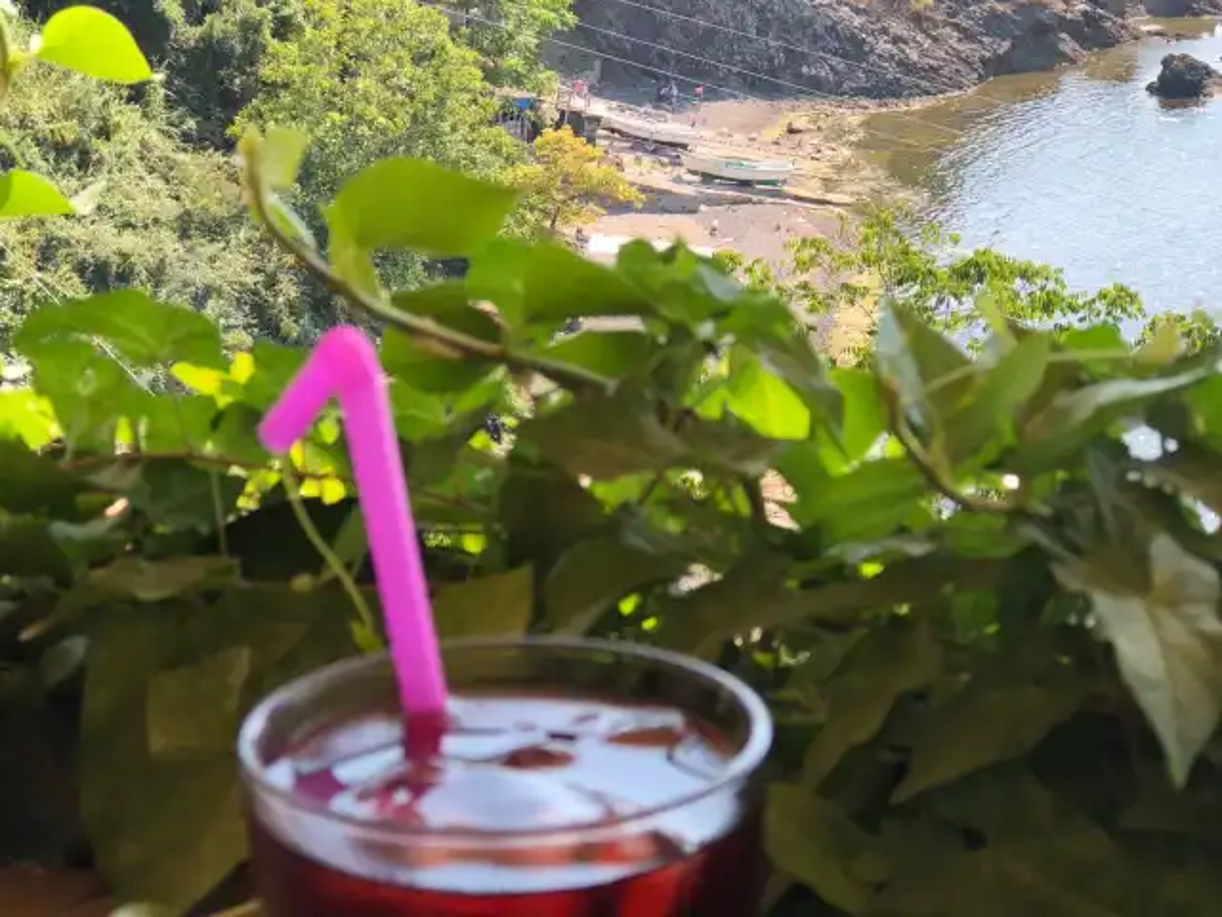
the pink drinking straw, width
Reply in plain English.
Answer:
Maybe 0.3 inches.
